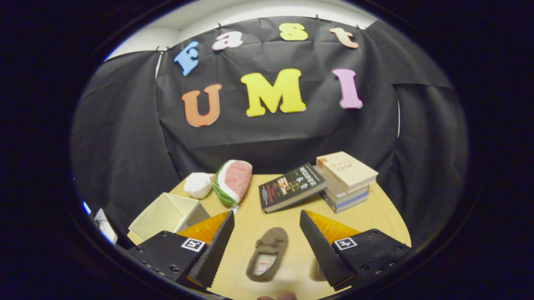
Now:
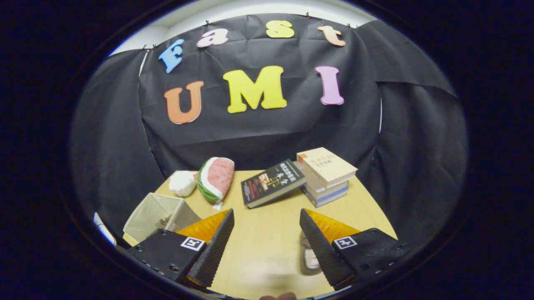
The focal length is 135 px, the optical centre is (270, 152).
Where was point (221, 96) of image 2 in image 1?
[239, 100]
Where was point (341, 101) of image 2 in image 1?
[360, 105]
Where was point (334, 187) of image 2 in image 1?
[355, 192]
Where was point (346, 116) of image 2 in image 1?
[365, 120]
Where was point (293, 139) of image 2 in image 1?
[313, 143]
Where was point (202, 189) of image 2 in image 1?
[218, 192]
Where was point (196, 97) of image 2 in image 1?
[214, 100]
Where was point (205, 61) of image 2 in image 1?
[221, 64]
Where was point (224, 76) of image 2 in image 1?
[242, 79]
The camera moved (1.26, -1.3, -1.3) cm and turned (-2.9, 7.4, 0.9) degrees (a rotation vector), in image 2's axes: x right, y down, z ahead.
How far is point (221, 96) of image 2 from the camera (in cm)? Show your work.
Same point in image 1: (239, 100)
Lens distortion: too large to triangulate
Estimated depth ≈ 71.5 cm
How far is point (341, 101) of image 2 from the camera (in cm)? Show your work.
Same point in image 1: (360, 105)
Lens distortion: too large to triangulate
Estimated depth ≈ 72.4 cm
